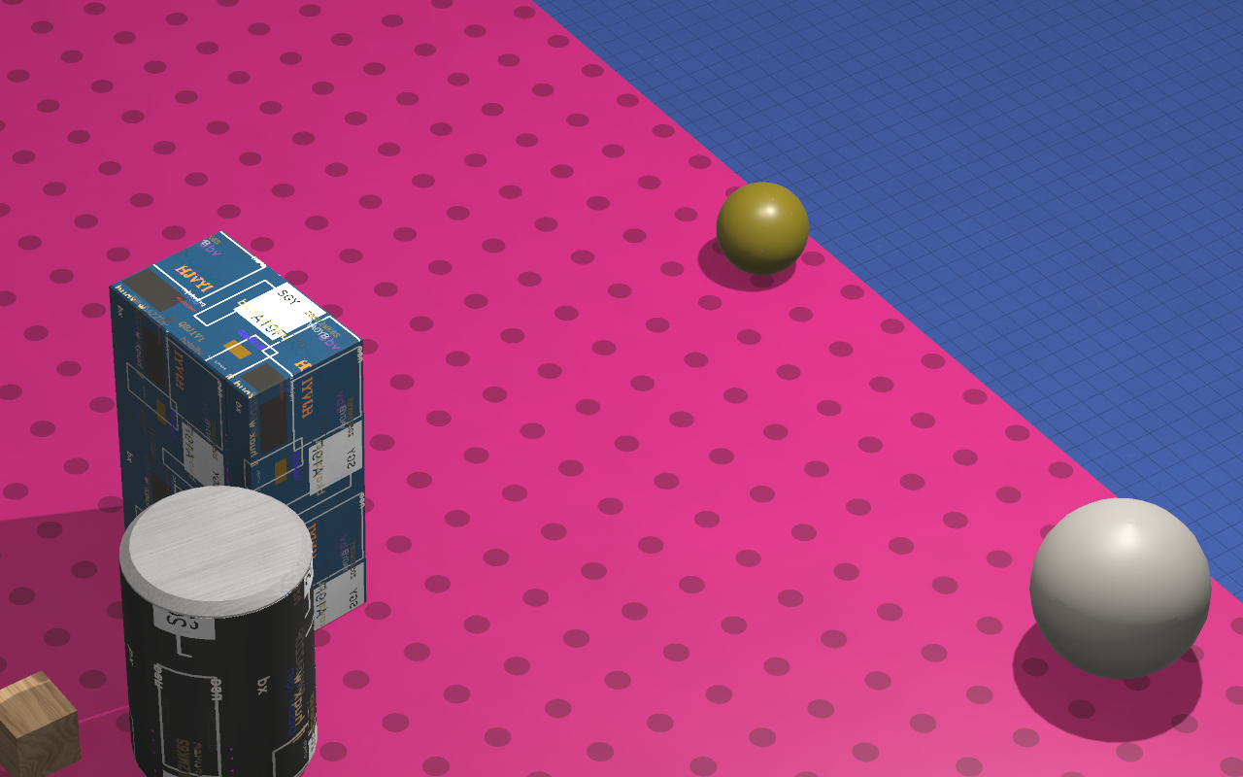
1. does the surface at (13, 760) sit further than 3 feet away from the lens
Yes.
2. i need the depth for the ball near (1121, 589)
(Unit: feet)
In camera coordinates, the ball near (1121, 589) has a depth of 5.3 feet.
3. Between the box near (244, 400) and the ball near (1121, 589), how far is it (feet)?
From the ball near (1121, 589) to the box near (244, 400) it is 1.2 feet.
4. What's the distance to the box near (244, 400) from the camera position (feet)?
From where the picture was taken, the box near (244, 400) is about 5.1 feet away.
5. Could you work out the distance between the surface at (969, 627) and the can near (219, 635) (feet)?
The real-world distance between the surface at (969, 627) and the can near (219, 635) is approximately 1.1 feet.
6. Give me the range from the camera to the can near (219, 635). (Unit: feet)
Measured from the camera, the can near (219, 635) is 5.0 feet away.
7. Give me the direct distance from the surface at (13, 760) to the surface at (245, 693). (Unit: feet)
Going straight from the surface at (13, 760) to the surface at (245, 693) covers 0.4 feet.
